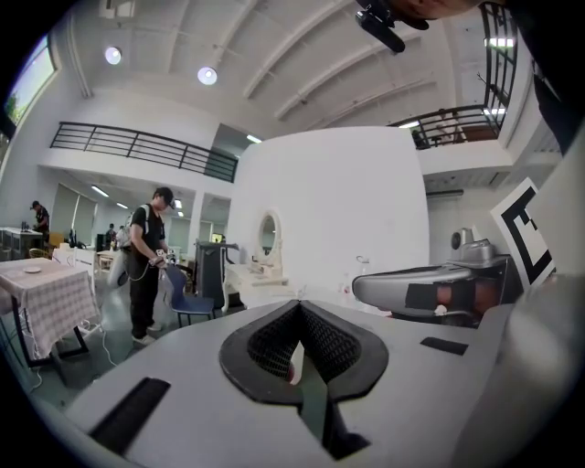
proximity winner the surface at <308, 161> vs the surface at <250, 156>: The surface at <308, 161>
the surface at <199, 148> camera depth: 9.0 ft
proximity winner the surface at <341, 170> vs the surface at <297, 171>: The surface at <341, 170>
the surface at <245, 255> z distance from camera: 7.2 ft
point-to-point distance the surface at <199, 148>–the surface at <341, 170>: 11.9 ft
